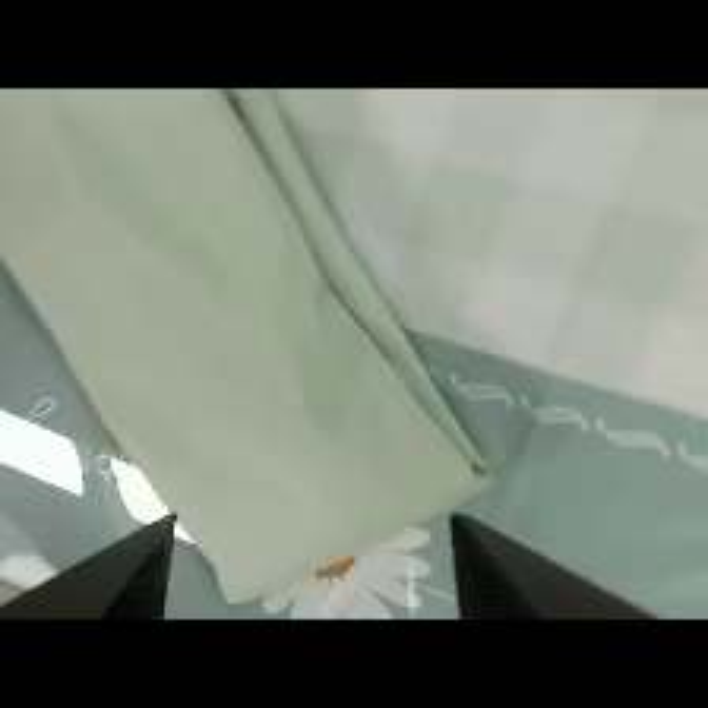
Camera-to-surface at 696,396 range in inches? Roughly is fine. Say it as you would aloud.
twelve inches
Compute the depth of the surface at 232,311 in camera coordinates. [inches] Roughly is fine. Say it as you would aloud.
fourteen inches
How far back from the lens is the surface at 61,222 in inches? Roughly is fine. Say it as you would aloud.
fifteen inches
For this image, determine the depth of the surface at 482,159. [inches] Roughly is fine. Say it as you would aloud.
thirteen inches
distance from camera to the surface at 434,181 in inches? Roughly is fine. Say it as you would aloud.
thirteen inches
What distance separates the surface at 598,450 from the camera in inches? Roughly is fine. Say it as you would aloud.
thirteen inches
